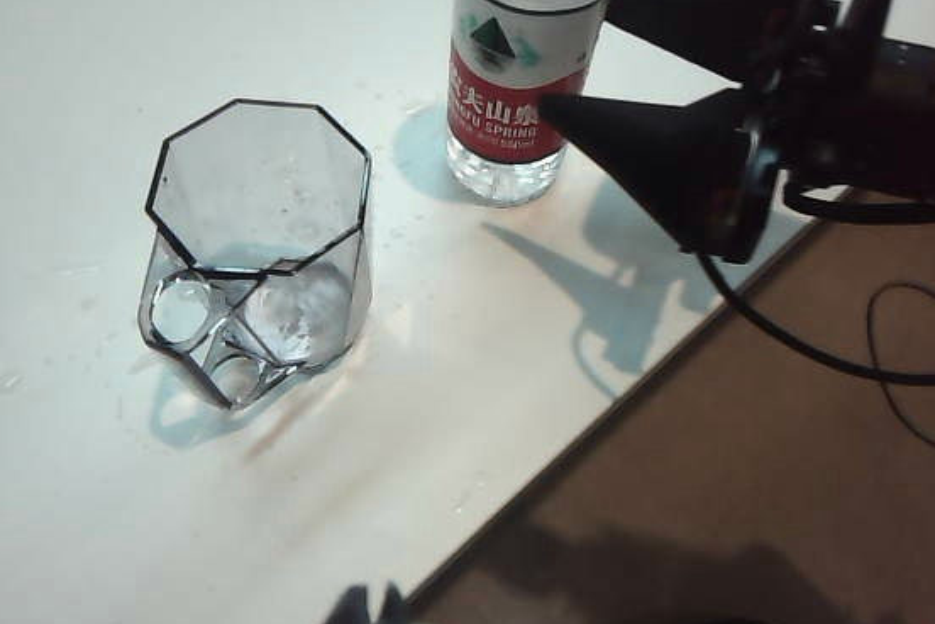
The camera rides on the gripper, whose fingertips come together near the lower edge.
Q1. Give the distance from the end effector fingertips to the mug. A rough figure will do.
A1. Around 12 in.

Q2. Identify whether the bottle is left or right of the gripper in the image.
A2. Right.

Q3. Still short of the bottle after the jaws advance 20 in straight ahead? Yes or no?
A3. No.

